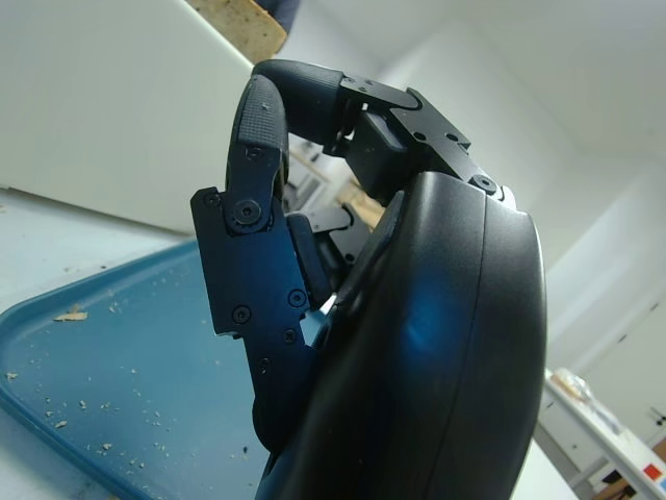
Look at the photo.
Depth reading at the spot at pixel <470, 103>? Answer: ~3.297 m.
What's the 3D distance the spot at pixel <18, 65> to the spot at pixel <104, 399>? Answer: ~0.181 m.
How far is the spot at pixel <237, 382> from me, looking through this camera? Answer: ~0.201 m.
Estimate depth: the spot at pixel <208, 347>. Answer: ~0.210 m.
